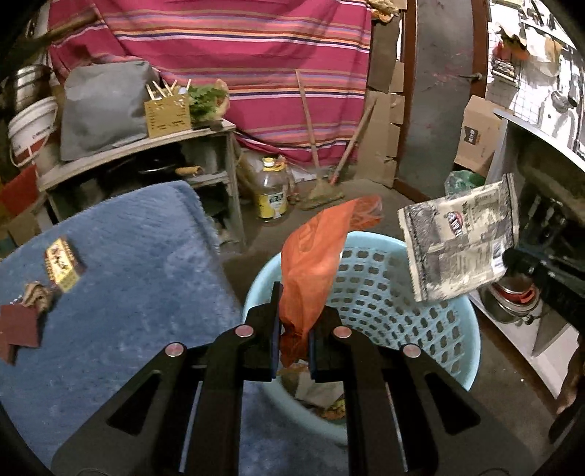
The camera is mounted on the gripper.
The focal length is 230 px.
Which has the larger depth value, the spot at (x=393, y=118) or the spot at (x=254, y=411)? the spot at (x=393, y=118)
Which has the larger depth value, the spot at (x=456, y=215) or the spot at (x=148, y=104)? the spot at (x=148, y=104)
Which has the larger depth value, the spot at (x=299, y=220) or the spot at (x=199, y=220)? the spot at (x=299, y=220)
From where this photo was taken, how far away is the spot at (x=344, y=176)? 1.568 metres
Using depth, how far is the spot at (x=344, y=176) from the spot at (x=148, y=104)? 1.331 metres
